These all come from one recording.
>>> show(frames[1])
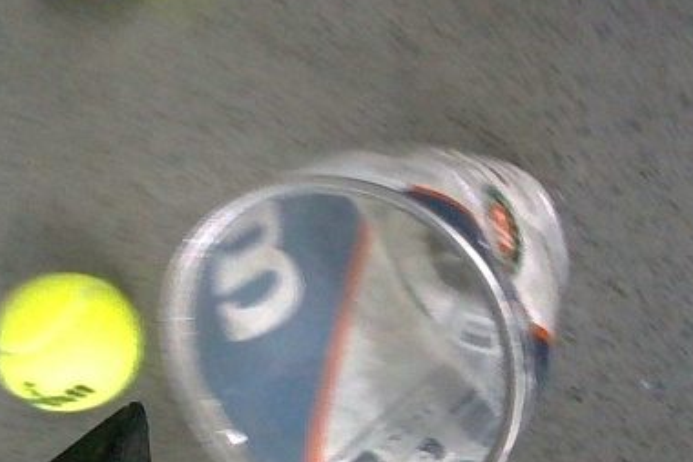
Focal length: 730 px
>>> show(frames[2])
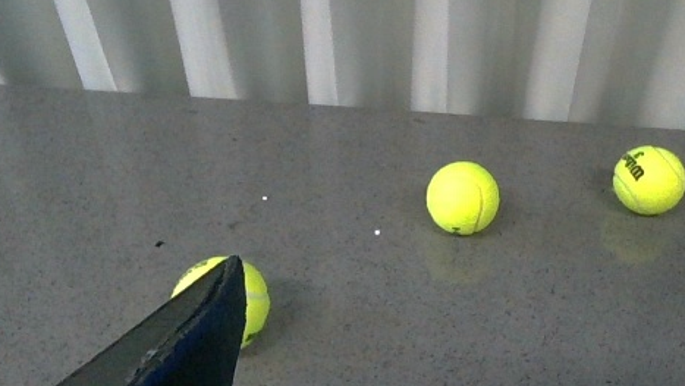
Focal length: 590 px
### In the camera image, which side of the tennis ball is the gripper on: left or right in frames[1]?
Right.

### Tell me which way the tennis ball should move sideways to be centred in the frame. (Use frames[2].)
Left.

